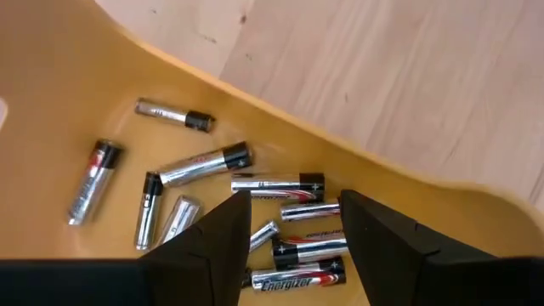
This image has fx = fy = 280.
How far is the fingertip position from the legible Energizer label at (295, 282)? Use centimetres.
My estimate: 6.5 centimetres.
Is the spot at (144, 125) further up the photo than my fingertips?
Yes.
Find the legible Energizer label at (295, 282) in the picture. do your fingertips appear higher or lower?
The fingertips are higher in the picture.
